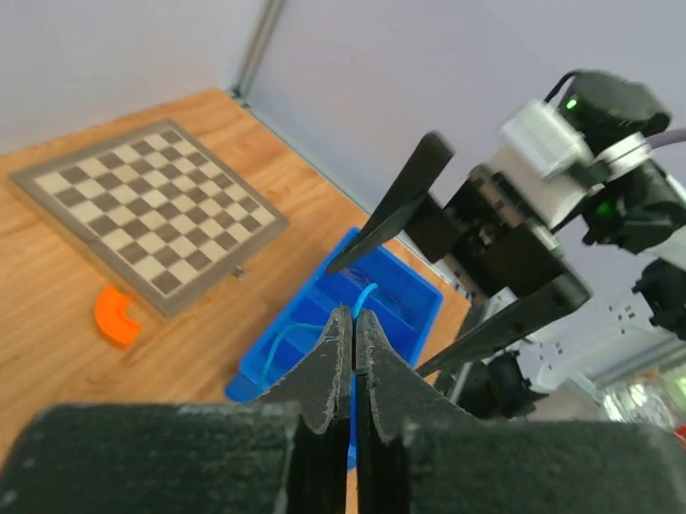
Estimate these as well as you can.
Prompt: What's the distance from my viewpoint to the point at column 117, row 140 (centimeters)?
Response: 74.2

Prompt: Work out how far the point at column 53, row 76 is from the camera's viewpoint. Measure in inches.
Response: 25.1

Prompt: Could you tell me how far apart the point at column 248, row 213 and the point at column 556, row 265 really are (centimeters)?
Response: 58.7

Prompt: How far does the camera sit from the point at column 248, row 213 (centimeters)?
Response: 78.0

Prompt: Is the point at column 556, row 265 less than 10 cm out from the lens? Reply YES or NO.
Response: NO

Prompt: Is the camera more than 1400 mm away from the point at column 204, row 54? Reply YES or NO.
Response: NO

